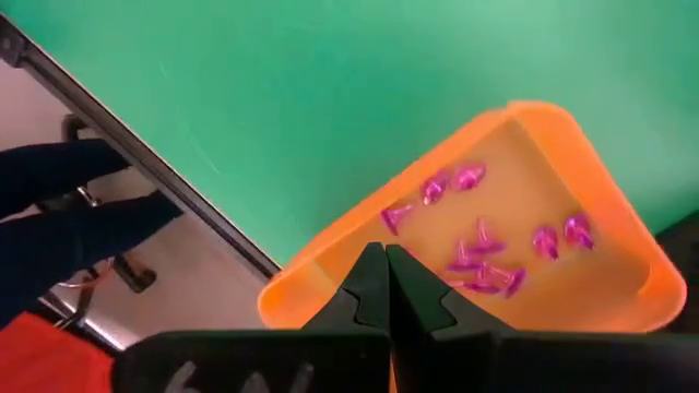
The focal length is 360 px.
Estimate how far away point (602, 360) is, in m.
0.035
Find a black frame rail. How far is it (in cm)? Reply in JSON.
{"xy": [23, 55], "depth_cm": 23.9}
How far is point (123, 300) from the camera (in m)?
1.402
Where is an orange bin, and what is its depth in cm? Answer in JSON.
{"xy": [613, 288], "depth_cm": 19.9}
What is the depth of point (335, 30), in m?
0.204
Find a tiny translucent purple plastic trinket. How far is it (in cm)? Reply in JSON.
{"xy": [576, 227], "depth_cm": 21.3}
